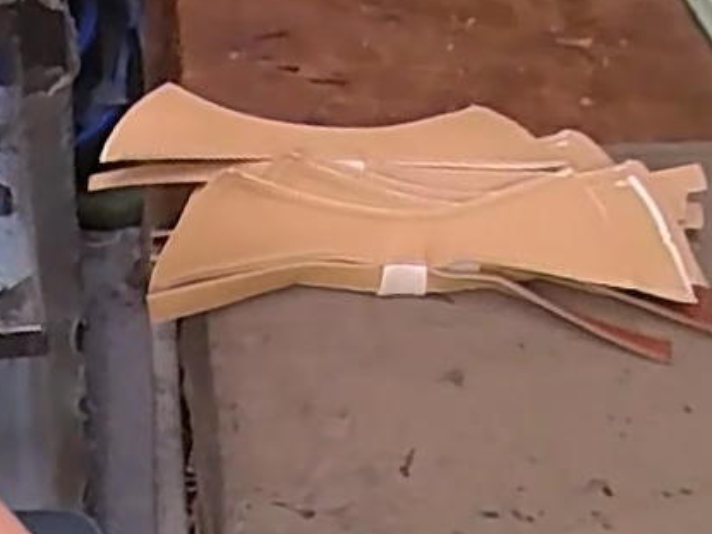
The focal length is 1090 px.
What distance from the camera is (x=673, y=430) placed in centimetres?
42.7

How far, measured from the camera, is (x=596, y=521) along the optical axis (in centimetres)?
39.2

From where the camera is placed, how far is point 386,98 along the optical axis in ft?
1.803

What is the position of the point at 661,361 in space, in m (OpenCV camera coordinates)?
(0.123, 0.038, 0.450)

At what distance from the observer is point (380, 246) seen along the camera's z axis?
17.69 inches

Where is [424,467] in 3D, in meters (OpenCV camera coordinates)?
(0.025, 0.073, 0.399)

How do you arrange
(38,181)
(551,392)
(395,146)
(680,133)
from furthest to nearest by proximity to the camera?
(38,181)
(680,133)
(395,146)
(551,392)

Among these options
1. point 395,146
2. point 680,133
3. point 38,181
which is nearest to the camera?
point 395,146

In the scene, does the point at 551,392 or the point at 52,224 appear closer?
the point at 551,392

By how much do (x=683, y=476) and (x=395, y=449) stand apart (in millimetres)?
107

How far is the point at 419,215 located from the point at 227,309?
8.9cm

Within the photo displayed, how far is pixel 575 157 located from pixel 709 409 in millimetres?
118

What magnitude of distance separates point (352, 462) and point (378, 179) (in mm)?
126

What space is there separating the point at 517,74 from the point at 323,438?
259 mm

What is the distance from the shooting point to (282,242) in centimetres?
44.0

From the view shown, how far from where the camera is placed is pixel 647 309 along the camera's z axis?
45.6cm

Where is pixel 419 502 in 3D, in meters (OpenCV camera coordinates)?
(0.022, 0.084, 0.388)

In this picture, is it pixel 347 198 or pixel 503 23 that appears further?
pixel 503 23

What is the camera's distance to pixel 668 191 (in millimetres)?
487

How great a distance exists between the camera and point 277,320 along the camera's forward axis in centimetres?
43.3

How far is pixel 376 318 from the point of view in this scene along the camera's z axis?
1.461 ft

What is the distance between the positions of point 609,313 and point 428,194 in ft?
0.290
